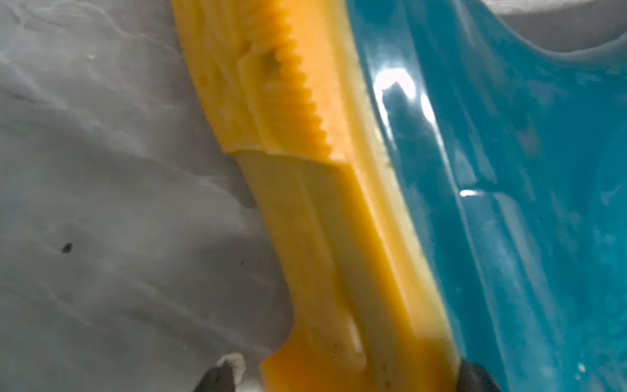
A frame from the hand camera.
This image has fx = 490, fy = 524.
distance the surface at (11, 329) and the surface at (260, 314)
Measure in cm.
Around 6.4 centimetres.

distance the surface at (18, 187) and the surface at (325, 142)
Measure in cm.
Around 9.7 centimetres.

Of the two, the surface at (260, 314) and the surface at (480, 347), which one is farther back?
The surface at (260, 314).

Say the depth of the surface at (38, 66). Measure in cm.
Around 13.8 centimetres.

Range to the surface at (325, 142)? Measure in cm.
Around 8.3 centimetres.

